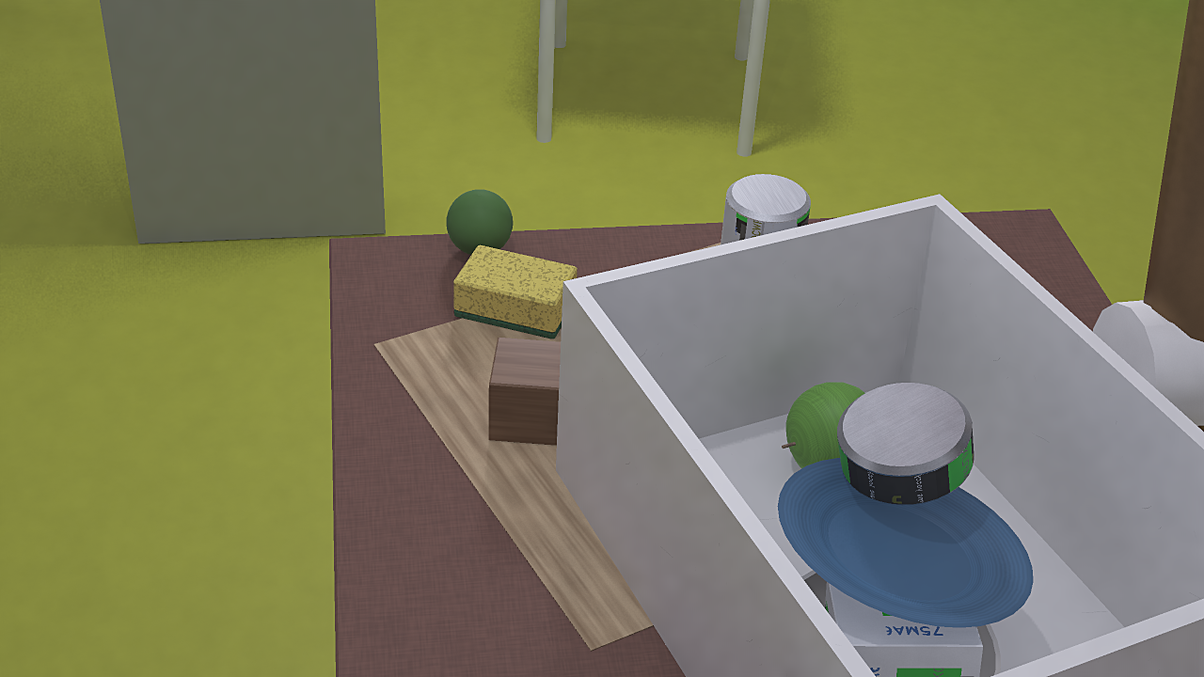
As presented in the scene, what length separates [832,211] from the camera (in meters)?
2.885

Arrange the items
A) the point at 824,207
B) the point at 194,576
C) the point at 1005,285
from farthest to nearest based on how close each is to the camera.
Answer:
the point at 824,207
the point at 194,576
the point at 1005,285

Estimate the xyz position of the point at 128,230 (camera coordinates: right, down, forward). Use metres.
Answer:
(-0.809, -0.184, 2.733)

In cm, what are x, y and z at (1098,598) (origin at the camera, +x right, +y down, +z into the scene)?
(33.6, 17.6, 108.4)

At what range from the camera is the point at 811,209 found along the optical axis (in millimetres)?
2887

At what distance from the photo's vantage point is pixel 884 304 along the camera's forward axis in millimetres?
1195

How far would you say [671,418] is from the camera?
955 mm

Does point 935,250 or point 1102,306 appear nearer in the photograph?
point 935,250

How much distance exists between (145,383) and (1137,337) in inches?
67.21

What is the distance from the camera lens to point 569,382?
1.093 m

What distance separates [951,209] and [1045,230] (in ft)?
1.084

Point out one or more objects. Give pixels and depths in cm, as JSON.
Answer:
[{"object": "can", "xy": [906, 444], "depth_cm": 100.4}, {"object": "plate", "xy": [907, 550], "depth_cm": 100.0}]

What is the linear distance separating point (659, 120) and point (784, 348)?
1980 mm

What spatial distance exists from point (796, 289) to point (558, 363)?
0.181 metres

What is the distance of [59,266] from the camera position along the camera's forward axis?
2.644m

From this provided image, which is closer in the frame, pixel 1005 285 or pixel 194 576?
pixel 1005 285

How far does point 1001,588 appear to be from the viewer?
97.4 centimetres

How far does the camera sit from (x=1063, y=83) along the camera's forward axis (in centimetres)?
330.6
